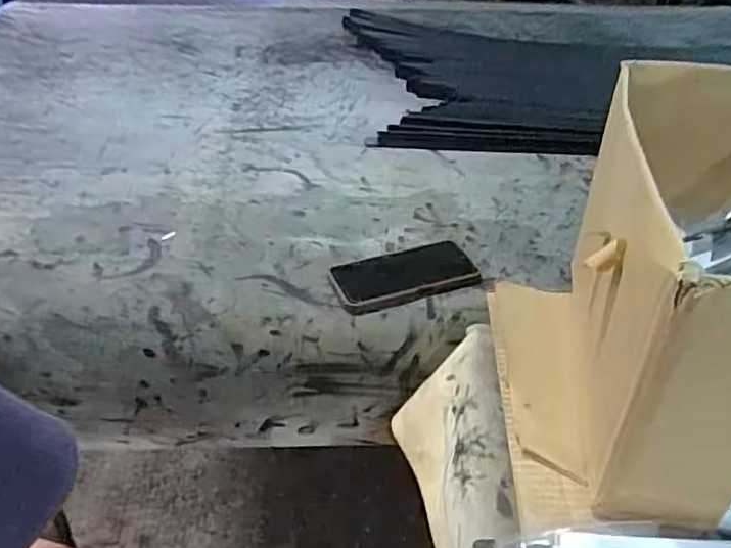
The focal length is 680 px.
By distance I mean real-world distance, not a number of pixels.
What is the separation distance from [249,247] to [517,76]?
64.5 centimetres

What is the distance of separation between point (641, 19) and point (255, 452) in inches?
53.76

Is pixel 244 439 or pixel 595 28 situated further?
pixel 595 28

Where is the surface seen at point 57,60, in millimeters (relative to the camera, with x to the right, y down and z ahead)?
(-573, -398, 1301)

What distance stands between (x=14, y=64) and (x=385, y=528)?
1.131 meters

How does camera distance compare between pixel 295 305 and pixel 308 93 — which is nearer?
pixel 295 305

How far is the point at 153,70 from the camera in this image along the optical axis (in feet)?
4.155

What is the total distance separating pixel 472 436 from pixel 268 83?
2.786 feet

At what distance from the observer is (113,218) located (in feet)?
2.856

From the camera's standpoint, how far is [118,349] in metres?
0.736

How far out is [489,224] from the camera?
2.871ft

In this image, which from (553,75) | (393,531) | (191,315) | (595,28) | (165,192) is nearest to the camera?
(191,315)

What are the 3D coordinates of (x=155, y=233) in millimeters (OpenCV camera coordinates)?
(-256, -49, 846)

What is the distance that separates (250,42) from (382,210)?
0.701 meters

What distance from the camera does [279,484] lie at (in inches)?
57.75

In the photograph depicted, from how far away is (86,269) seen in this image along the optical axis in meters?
0.785

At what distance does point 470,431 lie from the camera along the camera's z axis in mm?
603

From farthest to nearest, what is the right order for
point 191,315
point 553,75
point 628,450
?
point 553,75
point 191,315
point 628,450

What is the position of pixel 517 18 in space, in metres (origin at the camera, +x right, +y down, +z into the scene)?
(0.340, -0.570, 1.491)

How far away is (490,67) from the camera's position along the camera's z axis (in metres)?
1.257

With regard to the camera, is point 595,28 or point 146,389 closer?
point 146,389

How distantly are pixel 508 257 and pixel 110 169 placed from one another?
1.859 feet

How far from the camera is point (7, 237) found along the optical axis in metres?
0.836
